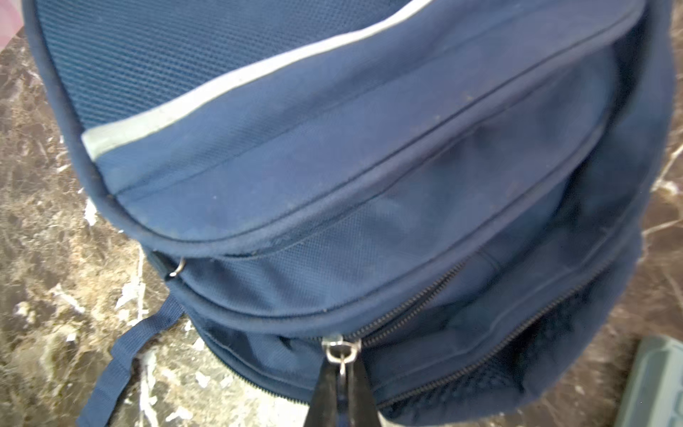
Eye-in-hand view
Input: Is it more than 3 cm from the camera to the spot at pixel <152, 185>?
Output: Yes.
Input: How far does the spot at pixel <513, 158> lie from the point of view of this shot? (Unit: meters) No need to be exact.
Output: 0.09 m.
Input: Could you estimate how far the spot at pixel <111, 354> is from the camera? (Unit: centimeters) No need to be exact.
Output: 19 cm.
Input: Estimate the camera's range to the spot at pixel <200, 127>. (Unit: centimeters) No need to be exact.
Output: 7 cm.
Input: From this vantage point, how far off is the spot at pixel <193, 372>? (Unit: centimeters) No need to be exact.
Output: 18 cm.
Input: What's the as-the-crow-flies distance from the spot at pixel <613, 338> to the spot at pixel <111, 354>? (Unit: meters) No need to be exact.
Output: 0.36 m.
